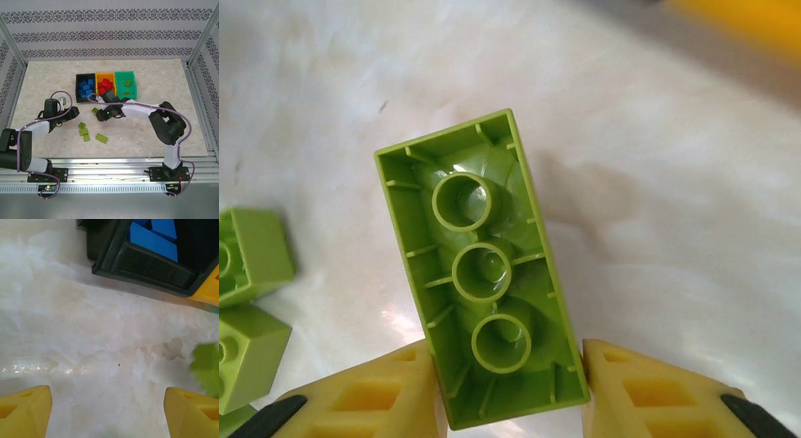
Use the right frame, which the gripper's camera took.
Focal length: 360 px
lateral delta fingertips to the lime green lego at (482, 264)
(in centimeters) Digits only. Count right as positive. -0.7
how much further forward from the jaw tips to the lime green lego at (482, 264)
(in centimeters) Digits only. 0.8
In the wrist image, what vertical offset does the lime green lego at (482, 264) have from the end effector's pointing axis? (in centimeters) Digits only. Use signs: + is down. -2.3
